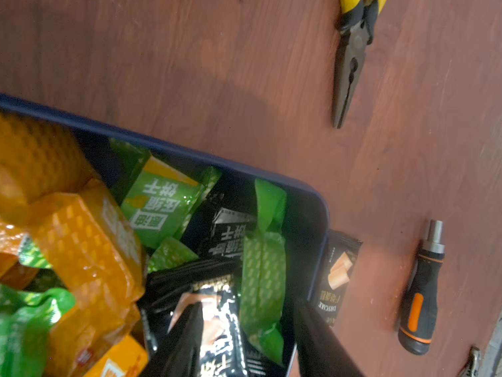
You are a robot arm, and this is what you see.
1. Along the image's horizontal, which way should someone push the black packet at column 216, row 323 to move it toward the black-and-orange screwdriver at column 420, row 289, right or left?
right
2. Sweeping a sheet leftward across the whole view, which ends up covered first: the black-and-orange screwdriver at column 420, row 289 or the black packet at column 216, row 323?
the black-and-orange screwdriver
